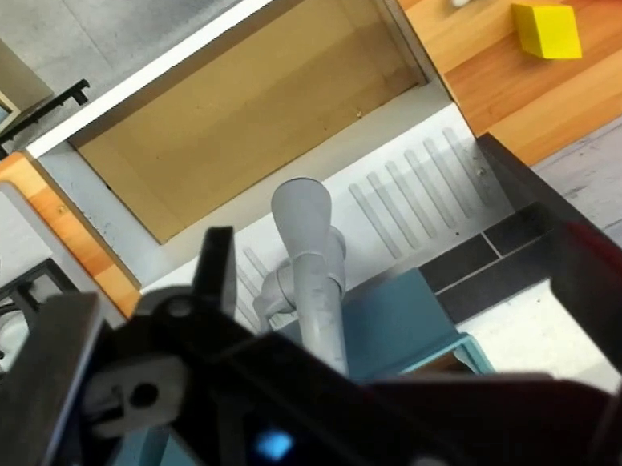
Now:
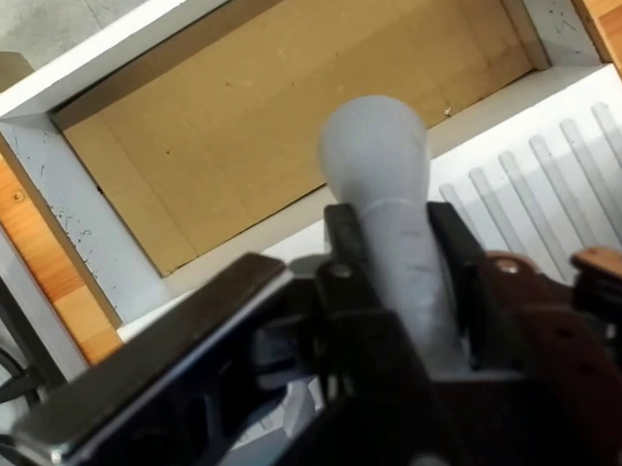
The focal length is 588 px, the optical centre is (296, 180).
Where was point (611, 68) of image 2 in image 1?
[454, 105]
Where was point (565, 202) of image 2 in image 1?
[428, 190]
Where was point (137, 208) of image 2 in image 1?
[137, 197]
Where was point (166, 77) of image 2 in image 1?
[150, 103]
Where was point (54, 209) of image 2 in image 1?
[85, 213]
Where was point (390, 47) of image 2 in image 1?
[315, 72]
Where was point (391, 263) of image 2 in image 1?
[300, 288]
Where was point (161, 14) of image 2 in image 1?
[149, 78]
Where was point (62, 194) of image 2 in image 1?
[86, 200]
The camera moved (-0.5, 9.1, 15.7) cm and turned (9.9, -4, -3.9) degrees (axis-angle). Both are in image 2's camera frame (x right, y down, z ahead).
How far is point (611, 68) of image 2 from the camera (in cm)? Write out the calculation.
Match in image 1: (454, 105)
Lens distortion: small
Corrected for the turn = (454, 105) rotated by (-9.9, 4, 3.9) degrees = (499, 219)
Parallax in y = 219 - 68 = 151 px
Pixels from centre = 219 - 180 = 39 px
Depth = (focal length · move down - pixels from centre · move ahead) / parallax = (588 · 9.1 - 39 · 15.7) / 151 = (5350.8 - 612.3) / 151 = 4738.5 / 151 = 31.4 cm
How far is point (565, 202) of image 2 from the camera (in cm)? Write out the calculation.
Match in image 1: (428, 190)
Lens distortion: small
Corrected for the turn = (428, 190) rotated by (-9.9, 4, 3.9) degrees = (470, 305)
Parallax in y = 305 - 202 = 103 px
Pixels from centre = 305 - 180 = 125 px
Depth = (focal length · move down - pixels from centre · move ahead) / parallax = (588 · 9.1 - 125 · 15.7) / 103 = (5350.8 - 1962.5) / 103 = 3388.3 / 103 = 32.9 cm
